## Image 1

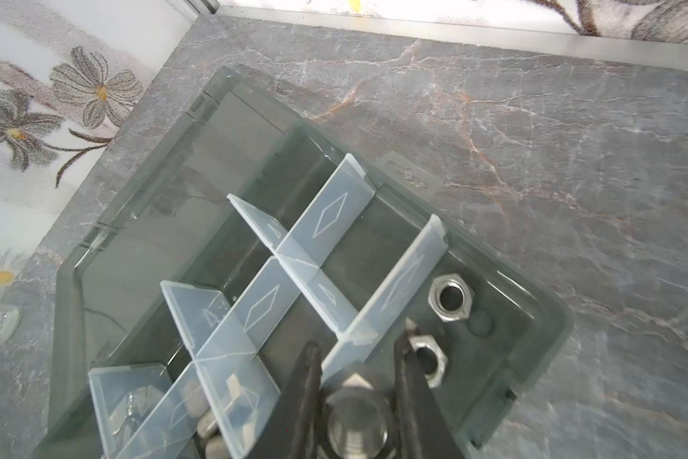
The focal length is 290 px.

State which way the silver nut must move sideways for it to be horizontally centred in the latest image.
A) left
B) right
A
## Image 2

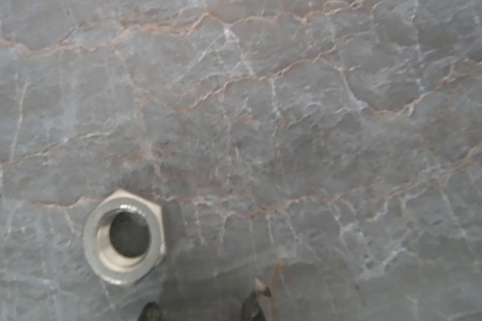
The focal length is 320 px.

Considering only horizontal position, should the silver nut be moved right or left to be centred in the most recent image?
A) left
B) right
B
